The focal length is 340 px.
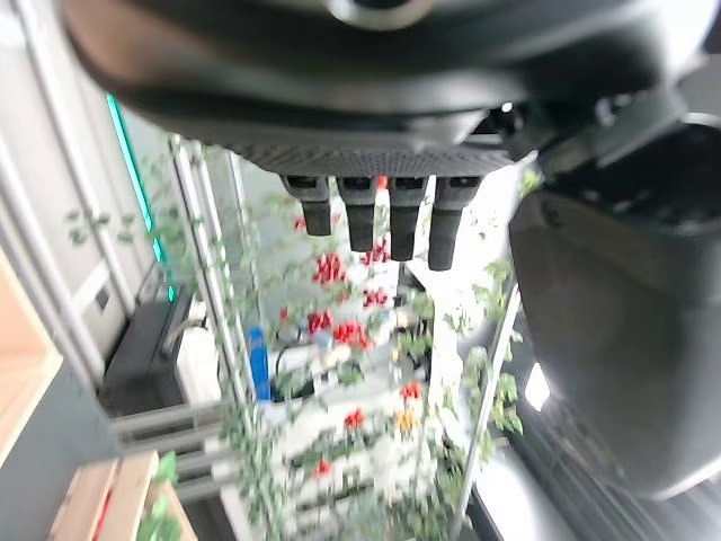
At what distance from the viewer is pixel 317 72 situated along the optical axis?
48 mm

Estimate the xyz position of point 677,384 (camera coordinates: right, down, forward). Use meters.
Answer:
(0.057, 0.020, 0.066)

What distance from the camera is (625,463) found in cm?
8.4

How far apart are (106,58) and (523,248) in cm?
8.2

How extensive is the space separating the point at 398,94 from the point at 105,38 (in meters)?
0.039

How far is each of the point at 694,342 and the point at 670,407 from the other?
0.017 meters

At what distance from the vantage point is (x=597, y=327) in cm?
7.2

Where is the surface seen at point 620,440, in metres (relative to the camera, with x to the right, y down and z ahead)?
(0.058, 0.038, 0.082)

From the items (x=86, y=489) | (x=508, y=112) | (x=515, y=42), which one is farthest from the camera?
(x=86, y=489)

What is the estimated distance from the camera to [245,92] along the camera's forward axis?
5.0 centimetres

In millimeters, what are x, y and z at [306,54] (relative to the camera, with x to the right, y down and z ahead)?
(-9, -29, 45)

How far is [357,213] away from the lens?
15.2 centimetres

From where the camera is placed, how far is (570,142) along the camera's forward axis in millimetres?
60

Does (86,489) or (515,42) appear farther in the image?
(86,489)

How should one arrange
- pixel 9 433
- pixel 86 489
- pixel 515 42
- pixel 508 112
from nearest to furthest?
pixel 515 42
pixel 508 112
pixel 9 433
pixel 86 489

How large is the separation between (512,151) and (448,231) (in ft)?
0.351

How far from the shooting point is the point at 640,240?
57mm

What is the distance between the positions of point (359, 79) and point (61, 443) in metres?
0.859

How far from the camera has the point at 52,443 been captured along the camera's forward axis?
587 millimetres

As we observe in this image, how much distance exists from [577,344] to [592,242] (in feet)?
0.083

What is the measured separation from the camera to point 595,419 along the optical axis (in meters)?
0.085

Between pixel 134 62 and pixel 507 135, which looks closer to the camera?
pixel 134 62
